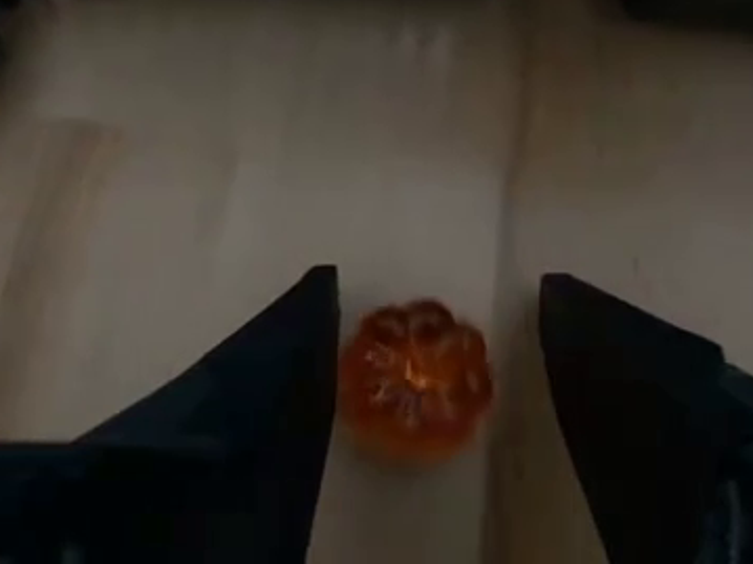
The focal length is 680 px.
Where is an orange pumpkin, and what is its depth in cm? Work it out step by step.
Pixel: (414, 367)
Edges: (415, 302), (415, 462)
Size in the image = 462 - 302 = 160 px
Actual size ≈ 2.5 cm
Distance from the camera = focal length · actual size / size in the image = 680 · 2.5 / 160 = 10.6 cm
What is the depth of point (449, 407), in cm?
10.5
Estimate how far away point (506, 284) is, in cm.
12.2
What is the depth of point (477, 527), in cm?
10.6
